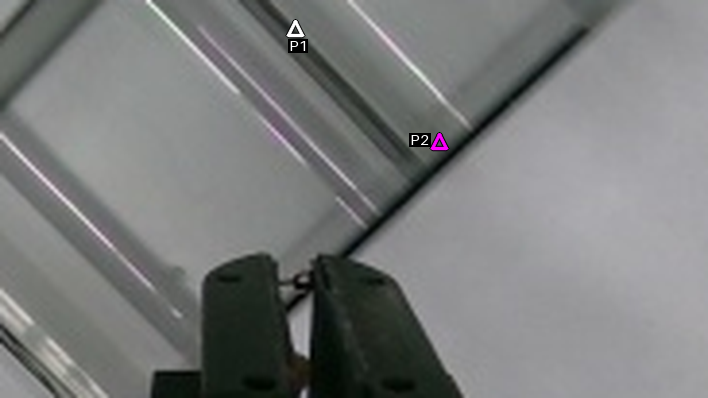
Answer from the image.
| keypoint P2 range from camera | 0.160 metres |
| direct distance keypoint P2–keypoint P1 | 0.033 metres |
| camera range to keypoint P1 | 0.156 metres |
